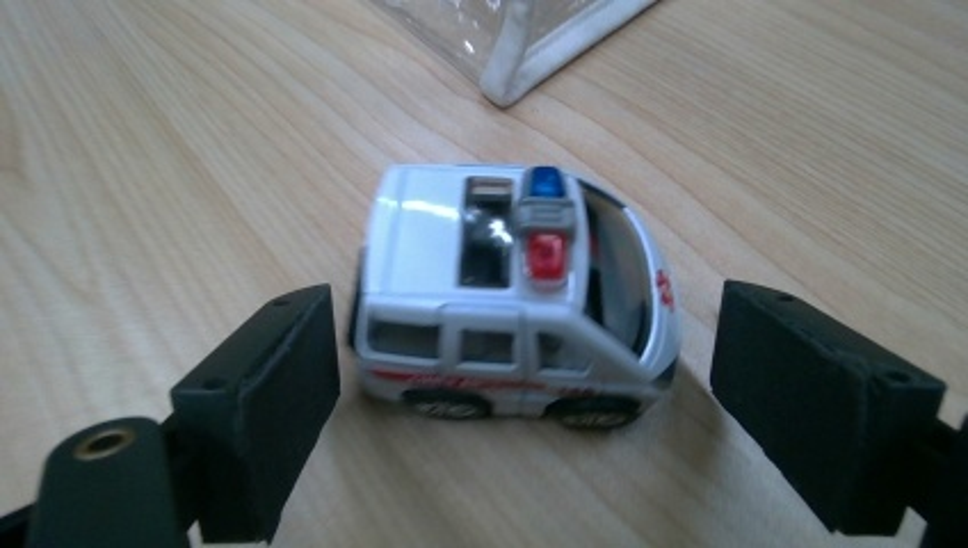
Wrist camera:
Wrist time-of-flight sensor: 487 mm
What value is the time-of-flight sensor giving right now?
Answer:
The time-of-flight sensor reads 487 mm.
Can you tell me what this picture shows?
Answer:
A small white toy van with a red and a blue light on its roof sits between two black gripper jaws, with part of a clear, white-edged plastic item behind it.
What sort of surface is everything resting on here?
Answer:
It is a light surface with a wood-grain pattern.
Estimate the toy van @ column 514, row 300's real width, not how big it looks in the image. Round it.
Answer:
5 centimeters
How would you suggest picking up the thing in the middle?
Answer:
Gently, by its two ends.
